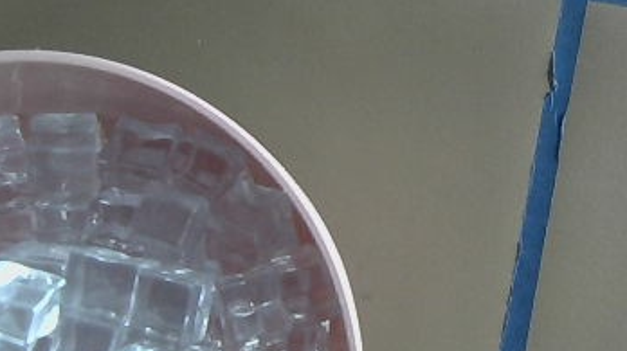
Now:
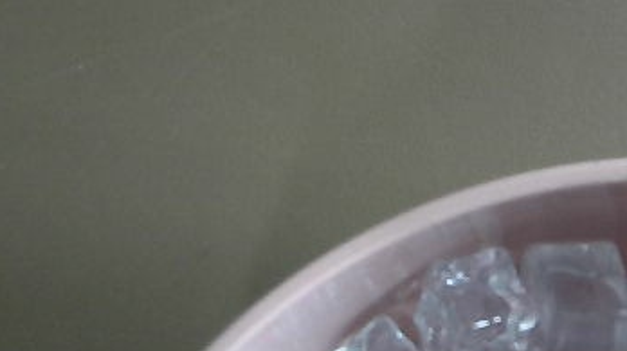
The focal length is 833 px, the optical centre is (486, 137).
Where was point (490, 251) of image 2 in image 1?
[1, 114]
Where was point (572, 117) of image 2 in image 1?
[129, 42]
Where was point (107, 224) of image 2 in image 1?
out of view
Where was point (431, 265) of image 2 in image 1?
out of view
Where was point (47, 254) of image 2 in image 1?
out of view
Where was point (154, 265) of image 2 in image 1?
out of view
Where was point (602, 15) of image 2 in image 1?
out of view
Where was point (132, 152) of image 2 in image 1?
out of view
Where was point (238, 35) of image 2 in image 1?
out of view
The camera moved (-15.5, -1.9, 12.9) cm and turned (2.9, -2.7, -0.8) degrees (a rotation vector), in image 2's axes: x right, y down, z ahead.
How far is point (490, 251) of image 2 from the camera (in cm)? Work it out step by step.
In image 1: (1, 114)
Lens distortion: small
Without the rotation = (1, 114) rotated by (-2.9, 2.7, 0.8) degrees = (52, 150)
Disparity in x = 52 - 490 = -438 px
Pixels from centre = 52 - 486 = -434 px
Depth = (focal length * move right - pixels from centre * move ahead) / disparity = (833 * (-15.5) - (-434) * 12.9) / (-438) = (-12911.5 - (-5598.6)) / (-438) = -7312.9 / (-438) = 16.7 cm
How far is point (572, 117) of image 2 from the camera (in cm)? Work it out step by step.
In image 1: (129, 42)
Lens distortion: small
Without the rotation = (129, 42) rotated by (-2.9, 2.7, 0.8) degrees = (177, 81)
Disparity in x = 177 - 572 = -395 px
Pixels from centre = 177 - 486 = -309 px
Depth = (focal length * move right - pixels from centre * move ahead) / disparity = (833 * (-15.5) - (-309) * 12.9) / (-395) = (-12911.5 - (-3986.1)) / (-395) = -8925.4 / (-395) = 22.6 cm
